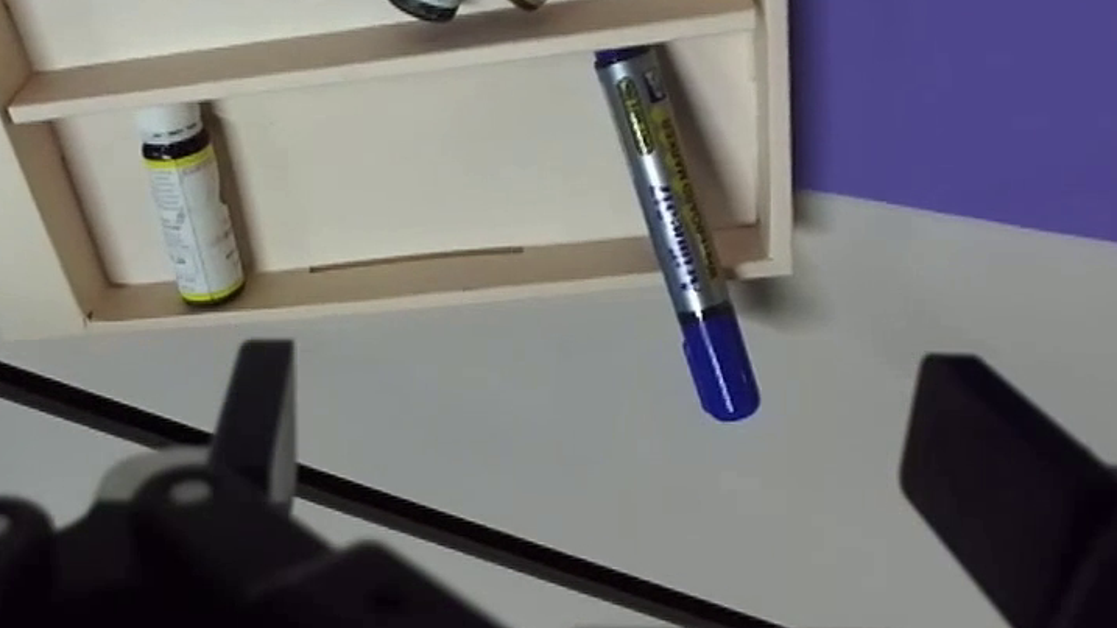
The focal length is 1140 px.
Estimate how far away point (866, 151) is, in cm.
37.5
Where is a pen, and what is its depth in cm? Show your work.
Position in the image: (676, 228)
Edge pixels: (625, 49), (737, 421)
Size in the image = sqrt((737 - 625)**2 + (421 - 49)**2) = 388 px
Real size ~ 12.3 cm
Distance from the camera = focal length * real size / size in the image = 1140 * 12.3 / 388 = 36.1 cm
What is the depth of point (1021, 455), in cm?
13.3
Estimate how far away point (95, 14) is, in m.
0.382
